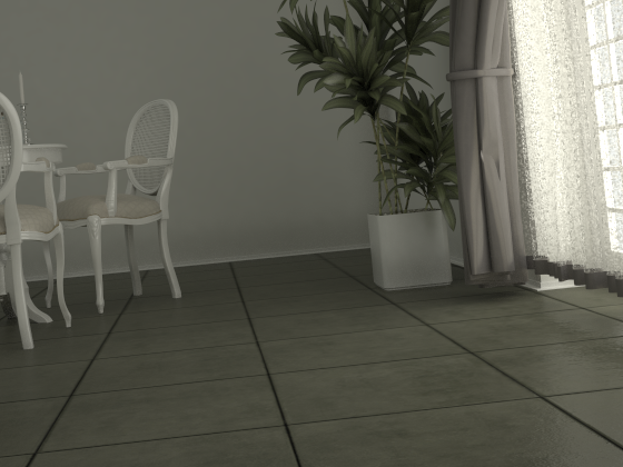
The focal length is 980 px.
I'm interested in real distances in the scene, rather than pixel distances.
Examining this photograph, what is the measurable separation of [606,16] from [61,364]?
2.16 m

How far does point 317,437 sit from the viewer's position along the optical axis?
224 cm

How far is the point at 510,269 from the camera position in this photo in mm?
4014

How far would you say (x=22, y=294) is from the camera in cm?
388

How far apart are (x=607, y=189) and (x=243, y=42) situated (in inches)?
168

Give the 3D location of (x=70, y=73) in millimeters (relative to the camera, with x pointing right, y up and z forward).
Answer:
(-1730, 1141, 6919)

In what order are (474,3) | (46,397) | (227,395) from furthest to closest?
(474,3) > (46,397) > (227,395)

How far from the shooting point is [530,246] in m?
4.20

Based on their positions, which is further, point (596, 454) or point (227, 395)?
point (227, 395)

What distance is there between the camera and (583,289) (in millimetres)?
4161

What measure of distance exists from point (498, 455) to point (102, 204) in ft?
10.4

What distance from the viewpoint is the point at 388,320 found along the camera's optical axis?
379cm

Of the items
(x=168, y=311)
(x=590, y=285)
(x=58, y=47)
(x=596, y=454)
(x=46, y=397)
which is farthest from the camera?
(x=58, y=47)

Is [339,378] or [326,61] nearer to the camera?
[339,378]

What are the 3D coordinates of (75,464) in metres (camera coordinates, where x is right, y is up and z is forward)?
(-0.52, -0.50, 2.19)

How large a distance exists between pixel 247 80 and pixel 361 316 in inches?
137

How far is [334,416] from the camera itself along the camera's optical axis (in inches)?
95.1

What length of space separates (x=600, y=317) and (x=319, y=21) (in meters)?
4.18

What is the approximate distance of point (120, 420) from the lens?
8.38ft

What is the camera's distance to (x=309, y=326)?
151 inches

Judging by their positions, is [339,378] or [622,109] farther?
[622,109]

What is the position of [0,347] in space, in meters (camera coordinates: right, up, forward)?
(-1.25, -0.46, 3.97)

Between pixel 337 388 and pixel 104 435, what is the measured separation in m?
0.65
